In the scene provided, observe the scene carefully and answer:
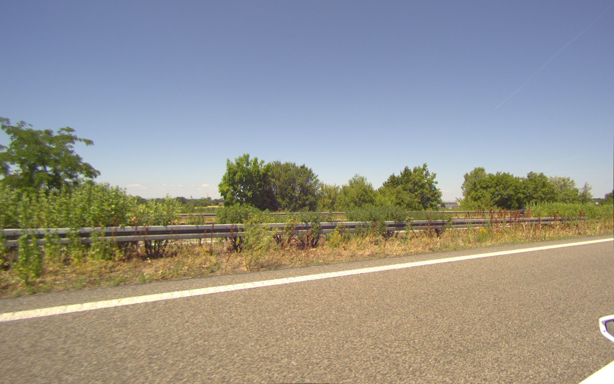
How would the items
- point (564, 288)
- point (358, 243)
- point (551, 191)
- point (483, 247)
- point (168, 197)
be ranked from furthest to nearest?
point (551, 191) > point (483, 247) > point (358, 243) > point (168, 197) > point (564, 288)

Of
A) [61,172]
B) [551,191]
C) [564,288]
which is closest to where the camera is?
[564,288]

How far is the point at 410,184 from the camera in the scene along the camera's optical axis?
149 ft

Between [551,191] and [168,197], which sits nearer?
[168,197]

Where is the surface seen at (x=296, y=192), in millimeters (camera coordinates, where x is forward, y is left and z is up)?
(35440, 1413, 230)

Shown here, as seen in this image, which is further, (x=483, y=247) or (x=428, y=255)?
(x=483, y=247)

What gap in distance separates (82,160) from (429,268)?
1105 inches

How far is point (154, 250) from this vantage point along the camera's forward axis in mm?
6875

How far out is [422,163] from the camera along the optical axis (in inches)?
1885

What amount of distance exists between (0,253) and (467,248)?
1055cm

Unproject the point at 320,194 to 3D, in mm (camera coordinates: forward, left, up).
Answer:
(38834, -1350, 10)

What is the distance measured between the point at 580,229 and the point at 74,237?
19506mm

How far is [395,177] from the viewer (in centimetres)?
4818

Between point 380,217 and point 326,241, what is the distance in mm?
1983

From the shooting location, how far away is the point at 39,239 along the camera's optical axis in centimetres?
559

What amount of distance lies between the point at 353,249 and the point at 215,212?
3.63 meters

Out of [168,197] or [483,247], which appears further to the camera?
[483,247]

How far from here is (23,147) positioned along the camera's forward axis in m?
22.7

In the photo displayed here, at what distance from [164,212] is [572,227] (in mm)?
16762

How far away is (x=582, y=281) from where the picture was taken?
572 centimetres

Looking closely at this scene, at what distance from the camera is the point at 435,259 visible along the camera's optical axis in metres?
7.52

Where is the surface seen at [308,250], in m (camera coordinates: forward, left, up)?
(7.76, 0.02, -1.34)

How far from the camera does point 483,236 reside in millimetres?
10914
